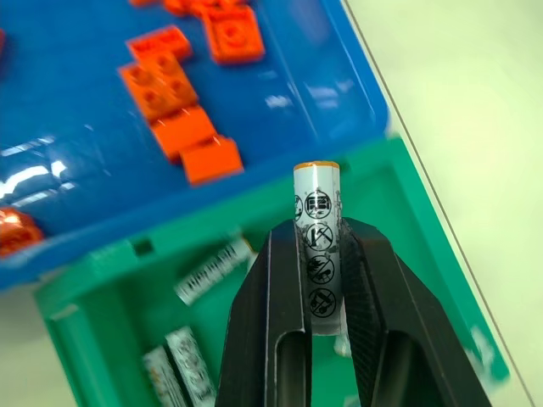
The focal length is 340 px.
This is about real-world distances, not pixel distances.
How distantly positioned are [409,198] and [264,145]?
9.5 centimetres

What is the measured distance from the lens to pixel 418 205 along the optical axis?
0.15 m

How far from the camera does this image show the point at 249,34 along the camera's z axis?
218mm

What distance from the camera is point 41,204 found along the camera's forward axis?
0.597 ft

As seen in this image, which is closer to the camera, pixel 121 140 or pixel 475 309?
pixel 475 309

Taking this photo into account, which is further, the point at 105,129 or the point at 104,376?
the point at 105,129

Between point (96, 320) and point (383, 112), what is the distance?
6.61 inches

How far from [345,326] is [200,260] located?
0.11m

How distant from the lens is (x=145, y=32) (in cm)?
20.9

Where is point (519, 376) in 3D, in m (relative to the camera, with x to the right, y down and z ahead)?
(0.169, 0.117, 0.224)

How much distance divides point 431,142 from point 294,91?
0.349 feet

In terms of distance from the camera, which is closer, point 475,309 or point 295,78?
point 475,309

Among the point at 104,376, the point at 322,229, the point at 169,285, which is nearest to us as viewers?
the point at 322,229

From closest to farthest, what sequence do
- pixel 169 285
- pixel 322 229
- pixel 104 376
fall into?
pixel 322 229, pixel 104 376, pixel 169 285

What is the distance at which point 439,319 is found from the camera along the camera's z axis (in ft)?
0.20

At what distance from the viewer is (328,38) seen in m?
0.18

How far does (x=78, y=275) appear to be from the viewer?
4.96 inches

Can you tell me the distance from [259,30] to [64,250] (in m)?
0.18

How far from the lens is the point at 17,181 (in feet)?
0.60

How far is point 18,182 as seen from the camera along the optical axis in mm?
182

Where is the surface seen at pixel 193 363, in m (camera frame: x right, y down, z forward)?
(-0.039, 0.084, 0.173)

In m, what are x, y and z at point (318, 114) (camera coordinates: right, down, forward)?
(0.032, -0.057, 0.215)

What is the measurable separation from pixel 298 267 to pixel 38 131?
0.620 ft
